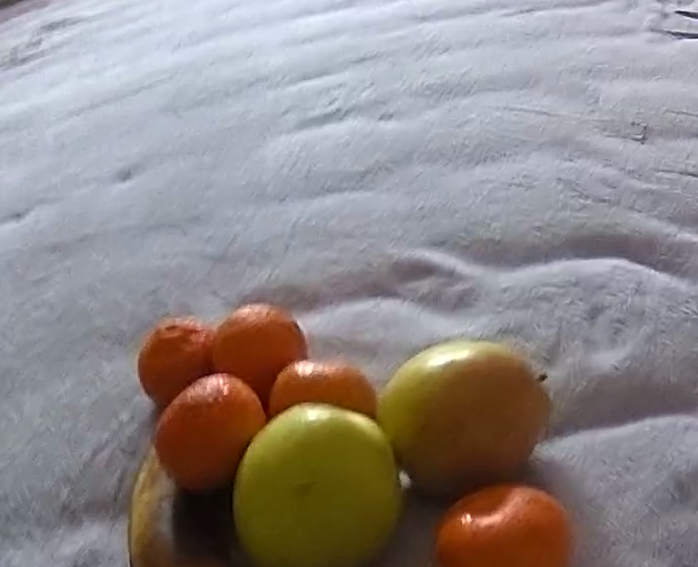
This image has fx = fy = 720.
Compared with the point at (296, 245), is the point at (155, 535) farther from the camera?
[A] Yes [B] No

[B]

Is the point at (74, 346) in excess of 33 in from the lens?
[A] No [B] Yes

[A]

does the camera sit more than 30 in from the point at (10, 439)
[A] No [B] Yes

[A]

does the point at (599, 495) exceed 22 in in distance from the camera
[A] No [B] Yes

[A]

